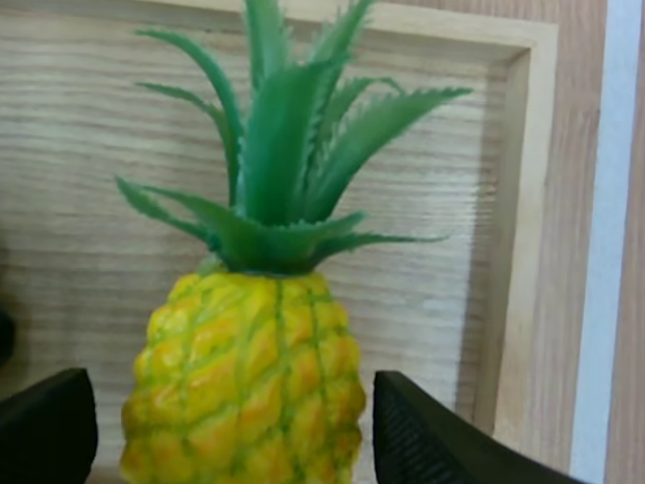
Please estimate how far point (579, 20) lies from point (437, 298).
A: 15 in
B: 4 in
C: 10 in
D: 6 in
B: 4 in
For the log: distance between point (581, 440) and point (206, 128)?
A: 6 in
B: 3 in
A: 6 in
does point (258, 263) exceed 2.2 in in distance from the camera
A: No
B: Yes
B: Yes
Determine the distance from point (258, 263) to point (242, 53).
A: 1 in
B: 2 in
C: 3 in
C: 3 in
